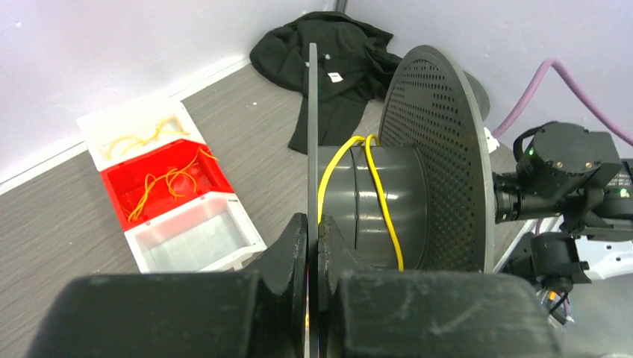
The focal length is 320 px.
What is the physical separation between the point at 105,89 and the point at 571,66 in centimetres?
90.5

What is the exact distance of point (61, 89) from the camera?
54.8 centimetres

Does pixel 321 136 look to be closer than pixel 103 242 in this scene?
No

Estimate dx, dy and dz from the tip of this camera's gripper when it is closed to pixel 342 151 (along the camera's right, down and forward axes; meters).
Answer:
(0.015, -0.032, 0.006)

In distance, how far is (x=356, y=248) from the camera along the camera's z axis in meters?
0.149

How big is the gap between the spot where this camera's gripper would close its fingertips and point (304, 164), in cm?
53.2

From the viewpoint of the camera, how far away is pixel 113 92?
623mm

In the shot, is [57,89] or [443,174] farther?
[57,89]

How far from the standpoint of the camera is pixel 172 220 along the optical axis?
0.517m

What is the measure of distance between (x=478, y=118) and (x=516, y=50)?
71.7 centimetres

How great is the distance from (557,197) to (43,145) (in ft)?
2.623

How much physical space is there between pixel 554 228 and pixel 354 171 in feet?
2.358

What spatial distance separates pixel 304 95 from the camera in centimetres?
75.6

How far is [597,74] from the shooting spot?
23.96 inches

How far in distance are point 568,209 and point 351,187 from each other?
31.9cm

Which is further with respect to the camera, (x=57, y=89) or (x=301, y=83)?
(x=301, y=83)

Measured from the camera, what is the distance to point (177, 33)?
0.635 metres

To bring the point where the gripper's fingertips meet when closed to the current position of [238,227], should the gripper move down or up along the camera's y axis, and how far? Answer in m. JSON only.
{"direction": "down", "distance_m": 0.063}

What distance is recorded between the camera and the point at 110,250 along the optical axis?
540 mm

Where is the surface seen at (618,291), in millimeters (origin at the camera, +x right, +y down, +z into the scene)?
(599, 218, 634)

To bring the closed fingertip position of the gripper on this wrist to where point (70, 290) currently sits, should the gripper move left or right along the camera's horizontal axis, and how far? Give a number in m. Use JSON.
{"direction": "left", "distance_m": 0.023}

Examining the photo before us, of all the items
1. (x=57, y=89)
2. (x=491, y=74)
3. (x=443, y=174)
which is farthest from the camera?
(x=491, y=74)

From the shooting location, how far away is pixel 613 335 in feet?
1.939

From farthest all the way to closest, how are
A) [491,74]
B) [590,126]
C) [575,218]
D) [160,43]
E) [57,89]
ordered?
[491,74] > [590,126] > [160,43] > [57,89] > [575,218]

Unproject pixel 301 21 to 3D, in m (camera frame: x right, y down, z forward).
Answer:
(-0.037, -0.411, 0.825)

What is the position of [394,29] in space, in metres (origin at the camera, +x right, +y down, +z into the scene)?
(0.210, -0.409, 0.865)

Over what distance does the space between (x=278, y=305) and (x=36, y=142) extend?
73.8cm
